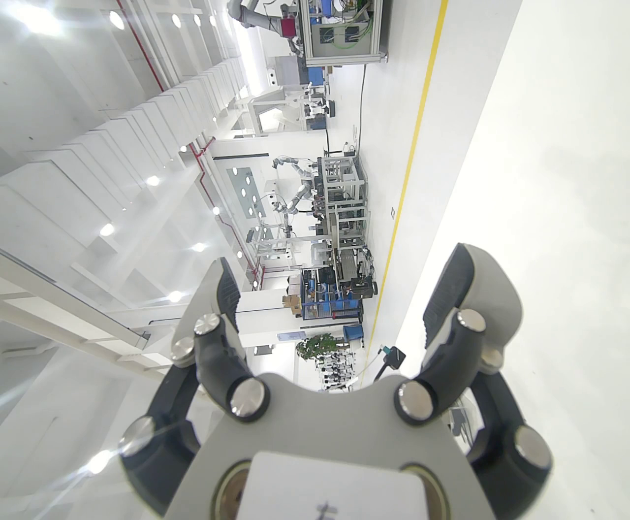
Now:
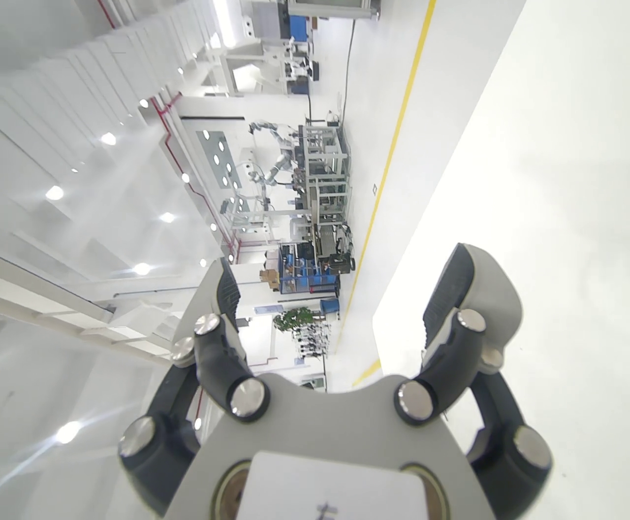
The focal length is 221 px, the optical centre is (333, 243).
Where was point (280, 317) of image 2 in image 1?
[303, 344]
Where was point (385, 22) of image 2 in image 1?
[394, 63]
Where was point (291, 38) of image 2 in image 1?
[309, 83]
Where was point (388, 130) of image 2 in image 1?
[403, 156]
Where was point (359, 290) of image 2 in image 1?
[383, 315]
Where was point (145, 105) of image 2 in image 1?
[184, 150]
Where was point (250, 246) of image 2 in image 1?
[274, 272]
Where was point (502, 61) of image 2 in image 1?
[490, 109]
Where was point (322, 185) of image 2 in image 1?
[341, 211]
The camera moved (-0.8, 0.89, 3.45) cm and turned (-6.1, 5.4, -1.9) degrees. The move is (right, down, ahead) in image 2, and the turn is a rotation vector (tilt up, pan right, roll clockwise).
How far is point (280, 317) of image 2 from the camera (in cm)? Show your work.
Same point in image 1: (303, 344)
Lens distortion: small
Without the rotation = (303, 344) rotated by (6.1, -5.4, 1.9) degrees = (280, 317)
Disparity in x = 280 - 280 = 0 px, too small to triangulate
Estimated depth: about 617.5 cm
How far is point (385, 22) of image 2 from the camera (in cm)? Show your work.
Same point in image 1: (394, 63)
Lens distortion: small
Without the rotation = (394, 63) rotated by (6.1, -5.4, 1.9) degrees = (384, 27)
Disparity in y = 27 - 22 = 5 px, too small to triangulate
Estimated depth: about 216.9 cm
